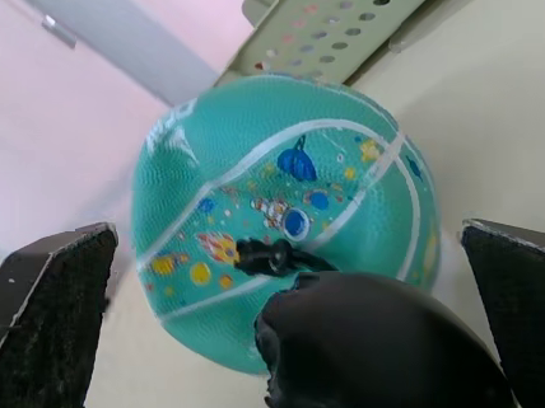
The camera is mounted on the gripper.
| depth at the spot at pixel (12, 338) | 5.8 centimetres |
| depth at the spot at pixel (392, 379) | 7.1 centimetres |
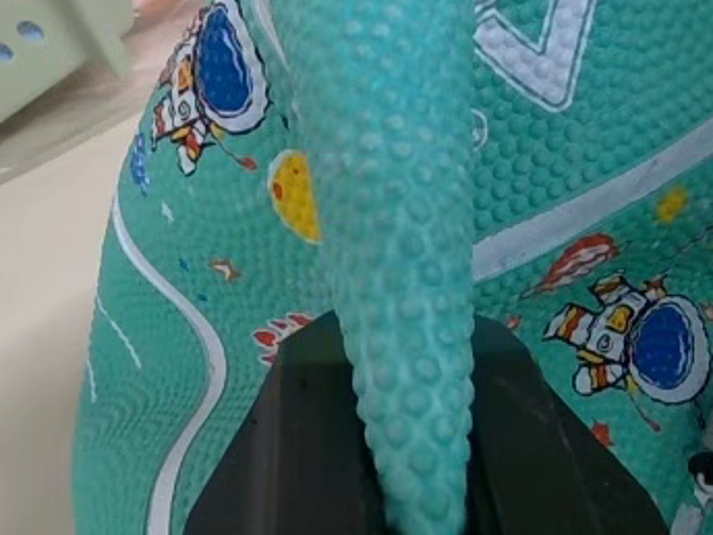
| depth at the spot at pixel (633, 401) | 13.5 centimetres |
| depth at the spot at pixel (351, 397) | 6.6 centimetres |
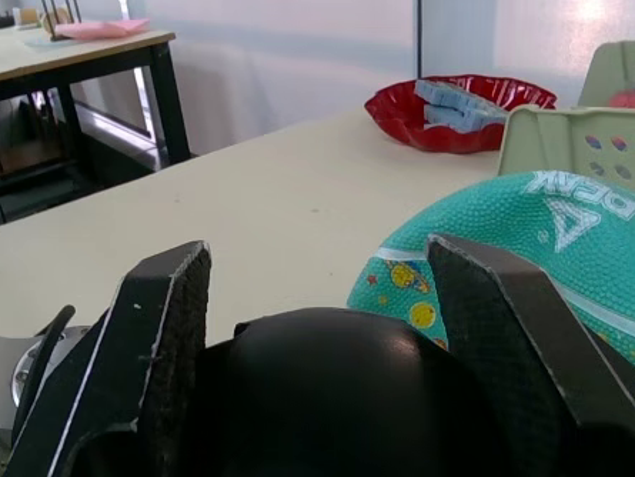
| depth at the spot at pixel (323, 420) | 6.8 centimetres |
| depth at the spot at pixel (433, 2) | 91.9 centimetres |
